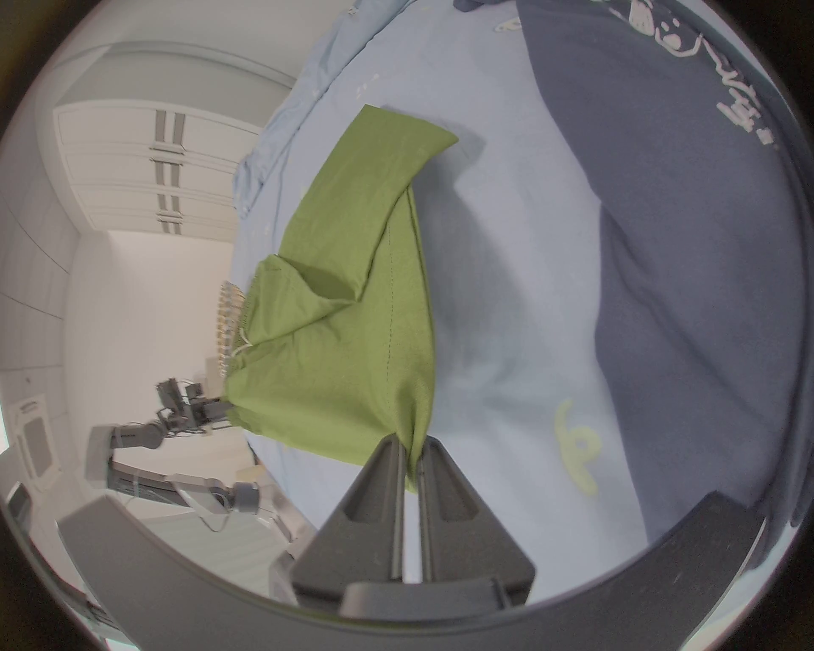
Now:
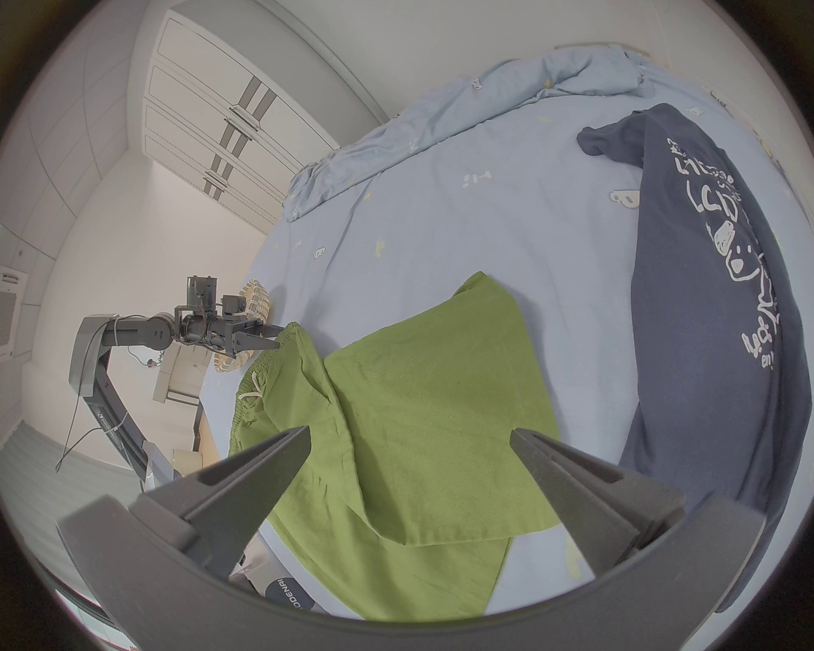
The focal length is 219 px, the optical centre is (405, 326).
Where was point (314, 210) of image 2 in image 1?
[258, 195]
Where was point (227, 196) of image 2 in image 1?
[186, 225]
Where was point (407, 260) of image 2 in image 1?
hidden
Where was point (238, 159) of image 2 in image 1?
[180, 188]
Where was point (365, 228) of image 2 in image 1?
[291, 185]
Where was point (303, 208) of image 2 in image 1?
[249, 200]
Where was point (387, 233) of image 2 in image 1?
[306, 177]
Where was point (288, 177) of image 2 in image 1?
[232, 181]
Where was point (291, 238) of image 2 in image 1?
[248, 231]
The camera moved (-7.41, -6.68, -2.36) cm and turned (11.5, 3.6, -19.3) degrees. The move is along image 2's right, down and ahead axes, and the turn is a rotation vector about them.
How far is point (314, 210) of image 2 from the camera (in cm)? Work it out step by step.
Same point in image 1: (258, 195)
Lens distortion: too large to triangulate
Depth ≈ 73.2 cm
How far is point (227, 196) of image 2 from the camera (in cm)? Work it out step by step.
Same point in image 1: (186, 225)
Lens distortion: too large to triangulate
Depth ≈ 146.3 cm
